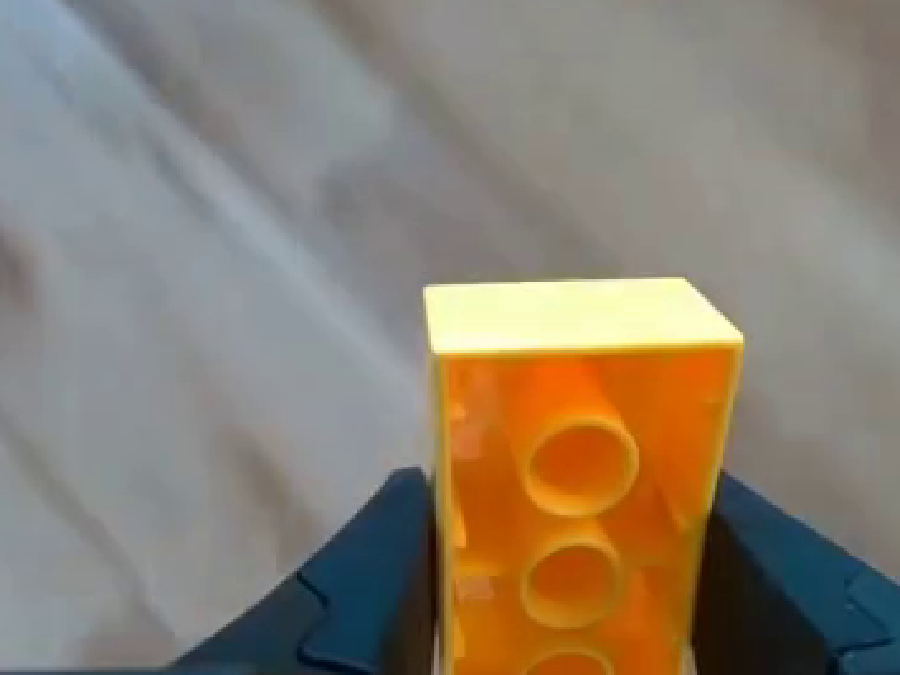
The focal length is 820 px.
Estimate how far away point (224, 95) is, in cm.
22.6
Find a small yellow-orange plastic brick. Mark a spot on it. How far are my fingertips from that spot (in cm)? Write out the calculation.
Where the fingertips would meet: pixel (553, 506), depth ≈ 10.9 cm
Small yellow-orange plastic brick: pixel (574, 516), depth ≈ 8.6 cm
Ahead = object depth − fingertip depth = 8.6 − 10.9 = -2.3 cm
Right of the fingertips ≈ 0.0 cm
Down from the fingertips ≈ -0.3 cm
Straight-line distance = √(ahead² + right² + down²) = √((-2.3)² + 0.0² + (-0.3)²) = 2.3 cm
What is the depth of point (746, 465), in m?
0.194
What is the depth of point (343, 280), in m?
0.214
